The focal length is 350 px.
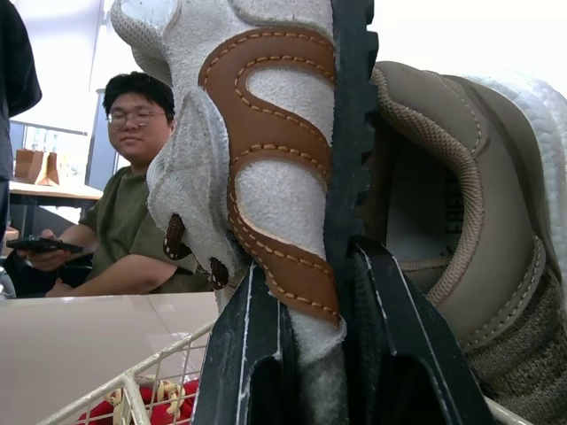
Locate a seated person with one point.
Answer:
[133,204]

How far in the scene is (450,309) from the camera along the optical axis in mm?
96

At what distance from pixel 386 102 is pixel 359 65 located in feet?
0.091

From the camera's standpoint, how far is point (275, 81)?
78mm

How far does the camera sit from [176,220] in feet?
0.293

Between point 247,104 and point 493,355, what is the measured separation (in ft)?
0.310

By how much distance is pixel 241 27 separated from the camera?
8.5 centimetres

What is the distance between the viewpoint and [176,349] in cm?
14.6

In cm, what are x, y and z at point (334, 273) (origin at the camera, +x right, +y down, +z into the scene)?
(1.1, 1.3, 7.5)

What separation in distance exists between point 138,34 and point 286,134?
0.198 ft

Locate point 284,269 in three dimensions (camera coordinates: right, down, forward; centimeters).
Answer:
(0.0, 1.0, 6.6)

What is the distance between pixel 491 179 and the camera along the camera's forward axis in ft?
0.333

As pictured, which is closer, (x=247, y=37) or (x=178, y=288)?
(x=247, y=37)

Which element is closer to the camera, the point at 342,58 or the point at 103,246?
the point at 342,58

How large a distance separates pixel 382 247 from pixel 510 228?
45 millimetres

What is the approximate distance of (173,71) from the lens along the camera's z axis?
0.295ft

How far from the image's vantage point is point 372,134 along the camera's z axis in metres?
0.084
